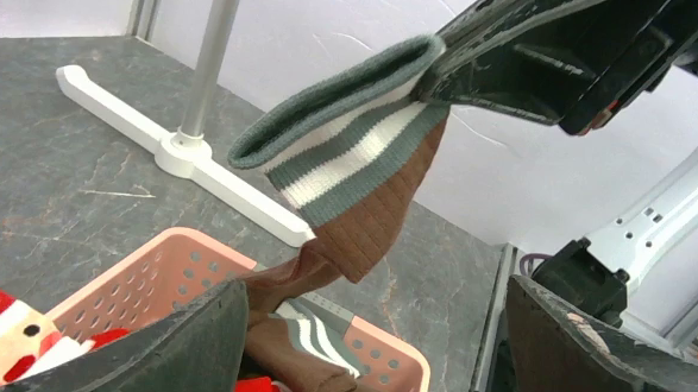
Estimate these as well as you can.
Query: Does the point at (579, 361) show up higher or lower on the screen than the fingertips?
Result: lower
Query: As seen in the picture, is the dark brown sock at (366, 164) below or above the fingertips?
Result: above
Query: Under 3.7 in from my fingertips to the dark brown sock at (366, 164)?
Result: yes
